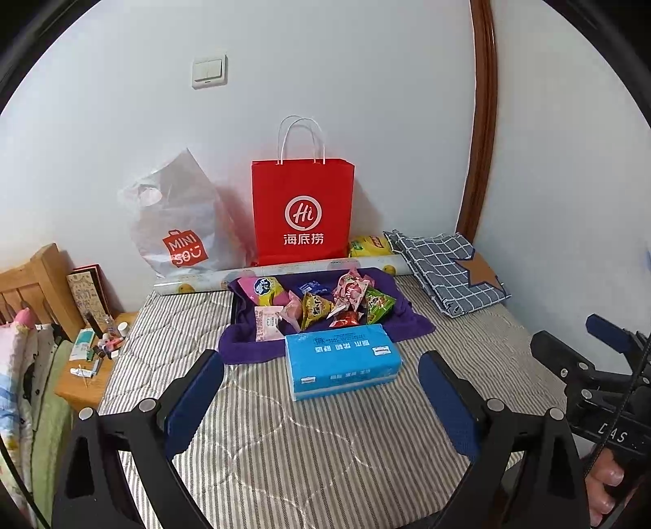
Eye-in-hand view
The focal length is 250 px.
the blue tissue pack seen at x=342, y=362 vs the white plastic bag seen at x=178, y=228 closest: blue tissue pack
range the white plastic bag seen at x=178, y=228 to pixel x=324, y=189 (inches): 13
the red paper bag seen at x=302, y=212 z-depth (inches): 22
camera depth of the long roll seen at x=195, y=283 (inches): 20
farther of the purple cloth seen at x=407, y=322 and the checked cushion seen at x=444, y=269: checked cushion
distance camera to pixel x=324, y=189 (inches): 21
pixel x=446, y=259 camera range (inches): 25
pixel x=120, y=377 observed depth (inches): 12
